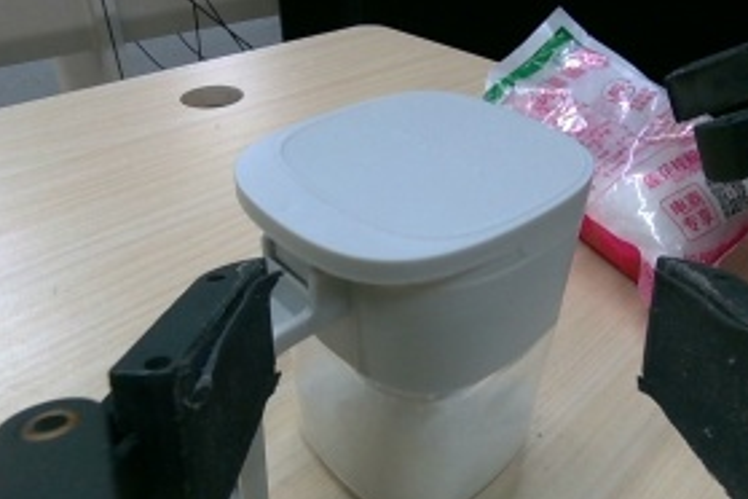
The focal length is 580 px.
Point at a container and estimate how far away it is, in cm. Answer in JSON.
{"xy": [422, 283], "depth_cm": 12.5}
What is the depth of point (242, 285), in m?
0.089
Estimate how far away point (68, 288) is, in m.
0.272
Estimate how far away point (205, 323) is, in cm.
7.7
